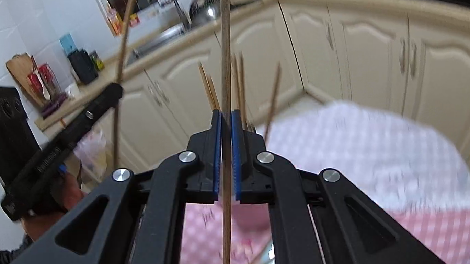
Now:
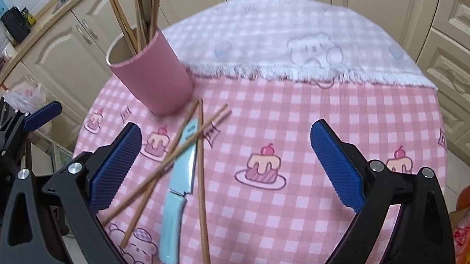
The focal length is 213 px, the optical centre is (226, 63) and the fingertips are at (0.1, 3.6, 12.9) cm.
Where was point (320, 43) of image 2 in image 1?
[402, 171]
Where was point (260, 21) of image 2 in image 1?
[350, 141]
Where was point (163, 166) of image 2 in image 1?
out of view
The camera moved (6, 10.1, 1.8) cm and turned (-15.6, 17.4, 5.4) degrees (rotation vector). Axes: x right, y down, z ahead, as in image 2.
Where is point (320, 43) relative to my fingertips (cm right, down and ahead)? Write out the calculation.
Same point in image 1: (402, 171)
Lens distortion: too large to triangulate
Depth by eye ≈ 29.2 cm
Right of the camera ≈ 13.9 cm
Down from the camera ≈ -3.0 cm
From the fingertips = (right, down, depth) − fingertips = (13.9, -3.0, 29.2) − (0.1, 3.6, 12.9) = (13.8, -6.6, 16.3) cm
Would the fingertips close on that exact spot? no
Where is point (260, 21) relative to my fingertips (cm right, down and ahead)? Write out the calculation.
Same point in image 1: (350, 141)
Lens distortion: too large to triangulate
Depth by eye ≈ 36.8 cm
Right of the camera = (x − centre x) × depth ÷ focal length = (260 − 226) × 36.8 ÷ 213 = 5.9 cm
Down from the camera = (y − centre y) × depth ÷ focal length = (21 − 63) × 36.8 ÷ 213 = -7.3 cm
From the fingertips = (right, down, depth) − fingertips = (5.9, -7.3, 36.8) − (0.1, 3.6, 12.9) = (5.8, -10.9, 23.9) cm
Would the fingertips close on that exact spot? no
